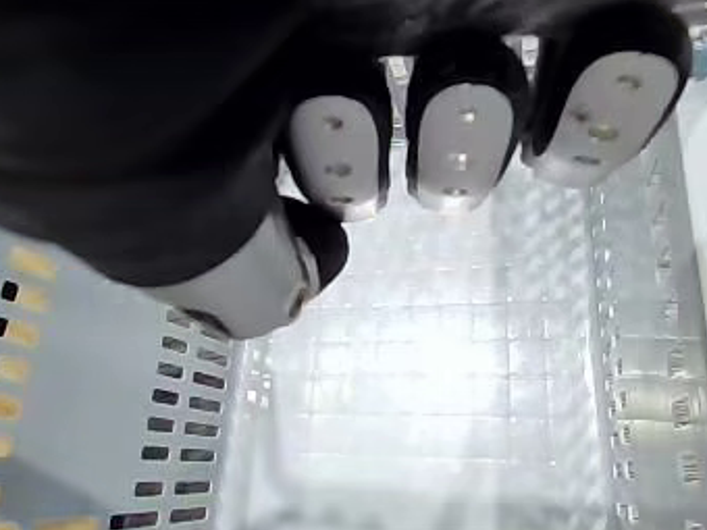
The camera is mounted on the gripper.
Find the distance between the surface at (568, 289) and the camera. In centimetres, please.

34.6 centimetres

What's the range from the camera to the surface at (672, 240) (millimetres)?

187 millimetres

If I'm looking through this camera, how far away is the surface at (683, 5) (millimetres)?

69 millimetres

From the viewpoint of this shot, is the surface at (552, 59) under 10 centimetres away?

Yes

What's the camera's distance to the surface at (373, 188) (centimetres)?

9.9 centimetres

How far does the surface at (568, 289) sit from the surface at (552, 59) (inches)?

11.1 inches

